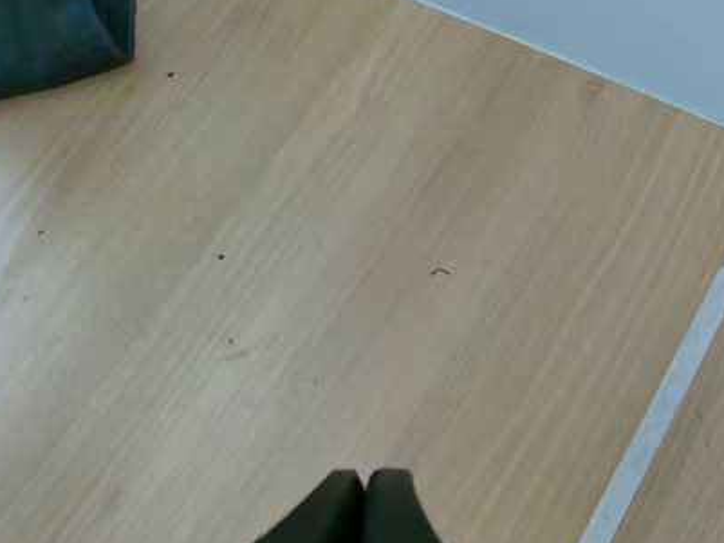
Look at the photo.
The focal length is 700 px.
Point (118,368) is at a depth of 14.8 in.
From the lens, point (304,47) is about 17.3 in away.
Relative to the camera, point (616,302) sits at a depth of 13.2 in.
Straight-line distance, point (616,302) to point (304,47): 9.6 in.
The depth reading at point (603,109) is 15.0 in.
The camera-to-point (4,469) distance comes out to 14.4 in.
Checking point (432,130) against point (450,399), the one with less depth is point (450,399).
